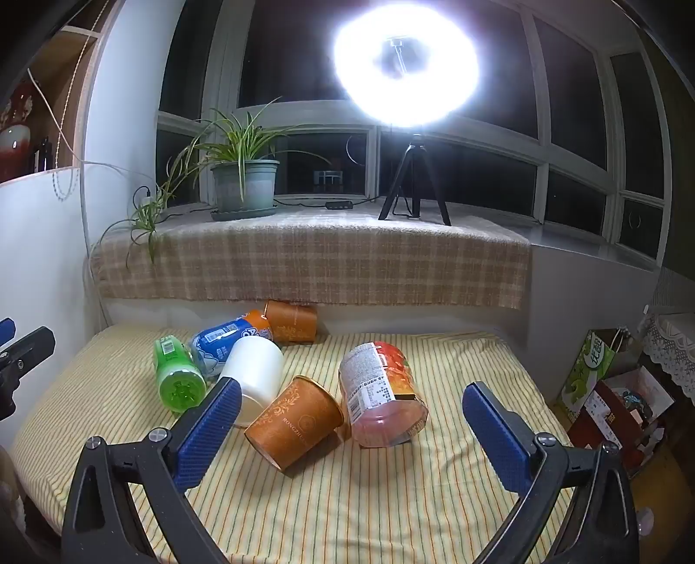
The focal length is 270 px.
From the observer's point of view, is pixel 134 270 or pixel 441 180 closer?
pixel 134 270

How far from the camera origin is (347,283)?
437 millimetres

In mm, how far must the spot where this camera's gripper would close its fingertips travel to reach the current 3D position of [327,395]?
137

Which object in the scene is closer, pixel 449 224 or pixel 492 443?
pixel 492 443

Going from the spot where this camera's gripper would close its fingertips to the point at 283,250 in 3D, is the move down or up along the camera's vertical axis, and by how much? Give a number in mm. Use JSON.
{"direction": "up", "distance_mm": 118}

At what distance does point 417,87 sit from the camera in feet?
1.226

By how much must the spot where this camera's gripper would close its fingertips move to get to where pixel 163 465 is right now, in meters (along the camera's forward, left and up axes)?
(-0.082, 0.050, -0.007)

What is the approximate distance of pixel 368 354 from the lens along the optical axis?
11.32 inches

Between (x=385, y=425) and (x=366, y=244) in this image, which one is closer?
(x=385, y=425)

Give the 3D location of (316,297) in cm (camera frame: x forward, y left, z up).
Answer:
(44.7, 5.7, 0.6)

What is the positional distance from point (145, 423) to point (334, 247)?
38.2 cm

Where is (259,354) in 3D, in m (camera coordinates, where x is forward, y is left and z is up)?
(0.304, 0.109, -0.064)

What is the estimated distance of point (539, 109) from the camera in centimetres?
86.3

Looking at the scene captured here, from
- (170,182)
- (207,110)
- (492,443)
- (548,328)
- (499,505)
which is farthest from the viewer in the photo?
(207,110)

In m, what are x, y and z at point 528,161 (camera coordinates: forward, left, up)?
(1.010, -0.919, 0.721)

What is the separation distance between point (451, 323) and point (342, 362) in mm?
261

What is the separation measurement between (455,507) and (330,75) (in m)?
1.398

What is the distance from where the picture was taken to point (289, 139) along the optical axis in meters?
1.020

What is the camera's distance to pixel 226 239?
405 mm

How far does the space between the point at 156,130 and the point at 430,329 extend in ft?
3.167

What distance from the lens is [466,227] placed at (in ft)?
1.470

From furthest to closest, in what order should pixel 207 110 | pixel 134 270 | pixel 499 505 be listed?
pixel 207 110 → pixel 134 270 → pixel 499 505

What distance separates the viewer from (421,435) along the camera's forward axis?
27.4 centimetres

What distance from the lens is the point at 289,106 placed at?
2.993ft

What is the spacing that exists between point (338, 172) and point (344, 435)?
1097 millimetres

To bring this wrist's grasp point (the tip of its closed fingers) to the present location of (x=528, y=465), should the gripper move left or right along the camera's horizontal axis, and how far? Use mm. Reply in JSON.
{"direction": "right", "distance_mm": 50}

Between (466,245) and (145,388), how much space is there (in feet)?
1.848
